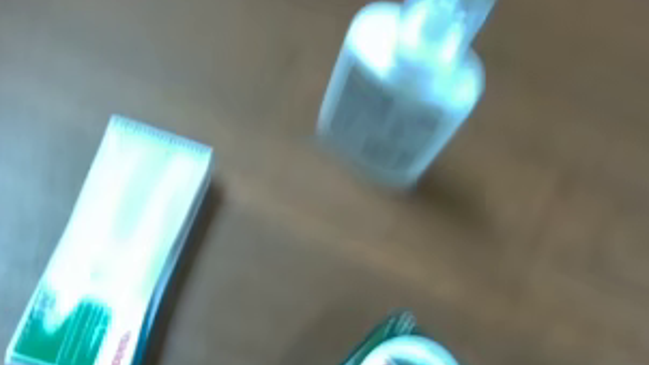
<question>Depth reading at the point at (370, 121) (mm)? Roughly is fine.</question>
<answer>331 millimetres.</answer>
<question>Compare the depth of the point at (566, 16) and the point at (585, 265); which is closer to the camera?</question>
<answer>The point at (585, 265).</answer>
<question>depth from camera for the point at (157, 59)
Measure in mm. Roughly is fine.</question>
<answer>385 millimetres.</answer>
<question>How much distance separates the camera from the point at (233, 50) (mm)? Roughly is fine.</question>
<answer>393 millimetres.</answer>
<question>How do the point at (132, 224) and the point at (396, 183) compare, which is closer to the camera?</question>
<answer>The point at (132, 224).</answer>
